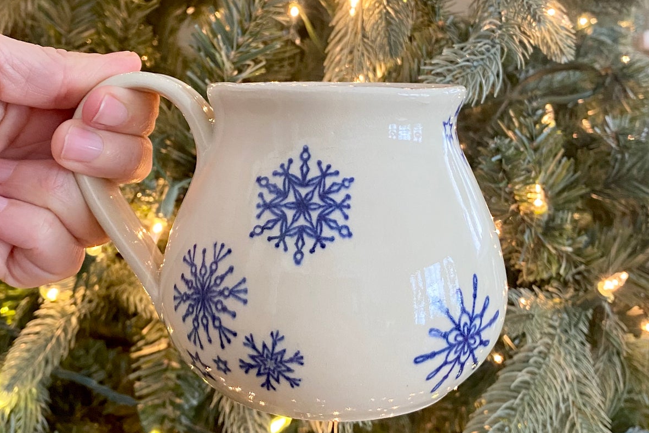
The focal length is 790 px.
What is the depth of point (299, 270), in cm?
23.2
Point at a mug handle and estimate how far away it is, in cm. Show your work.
Pixel: (112, 193)
Endpoints: (124, 258), (166, 74)
Size in the image = √((166 − 124)² + (258 − 74)²) = 189 px
Physical size ≈ 6.6 cm
Depth = focal length × physical size ÷ size in the image = 790 × 6.6 ÷ 189 = 27.6 cm
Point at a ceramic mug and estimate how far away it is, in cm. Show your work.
Pixel: (322, 247)
Endpoints: (106, 82), (496, 336)
Size in the image = √((496 − 106)² + (336 − 82)²) = 465 px
Physical size ≈ 14.1 cm
Depth = focal length × physical size ÷ size in the image = 790 × 14.1 ÷ 465 = 24.0 cm
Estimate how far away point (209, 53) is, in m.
0.347
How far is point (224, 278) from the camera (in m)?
0.241
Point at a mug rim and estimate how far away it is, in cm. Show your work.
Pixel: (336, 86)
Endpoints: (208, 86), (463, 86)
Size in the image = 463 − 208 = 255 px
Physical size ≈ 7.8 cm
Depth = focal length × physical size ÷ size in the image = 790 × 7.8 ÷ 255 = 24.2 cm
